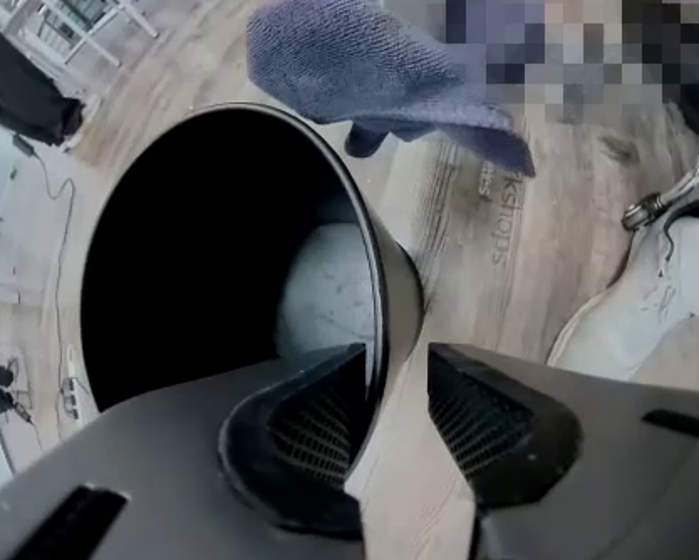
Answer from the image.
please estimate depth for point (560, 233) around 260 mm
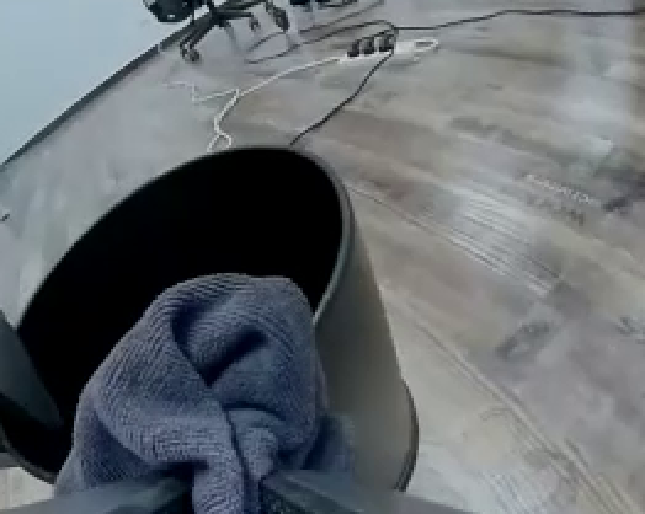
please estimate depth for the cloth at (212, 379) around 98 mm
